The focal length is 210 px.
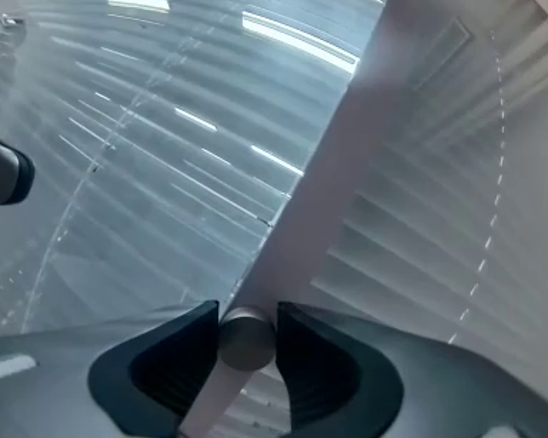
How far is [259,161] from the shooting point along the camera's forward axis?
6.09 inches

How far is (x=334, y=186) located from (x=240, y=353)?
101 mm

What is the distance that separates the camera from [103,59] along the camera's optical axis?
150 mm

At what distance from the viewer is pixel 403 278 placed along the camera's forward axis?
15.1 cm

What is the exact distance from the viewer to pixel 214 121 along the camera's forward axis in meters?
0.155

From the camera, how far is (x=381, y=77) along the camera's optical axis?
0.393 feet

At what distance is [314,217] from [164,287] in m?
0.116

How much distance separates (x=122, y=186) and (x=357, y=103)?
182 mm

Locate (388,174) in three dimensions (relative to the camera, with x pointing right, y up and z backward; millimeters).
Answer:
(87, 32, -153)

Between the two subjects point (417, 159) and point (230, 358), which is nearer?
point (230, 358)

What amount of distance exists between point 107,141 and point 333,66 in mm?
213

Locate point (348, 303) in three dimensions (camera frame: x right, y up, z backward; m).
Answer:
(0.053, -0.059, -0.146)

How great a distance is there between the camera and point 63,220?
13.9cm

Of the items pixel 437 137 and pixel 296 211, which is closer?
pixel 296 211

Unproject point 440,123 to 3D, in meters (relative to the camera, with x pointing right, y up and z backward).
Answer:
(0.156, 0.083, -0.164)

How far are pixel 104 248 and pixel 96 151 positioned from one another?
87mm

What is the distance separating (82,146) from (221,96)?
13.9 cm

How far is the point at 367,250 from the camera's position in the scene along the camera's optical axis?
14.9 centimetres

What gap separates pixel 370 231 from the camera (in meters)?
0.150

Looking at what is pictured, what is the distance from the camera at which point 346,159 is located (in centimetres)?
11.7
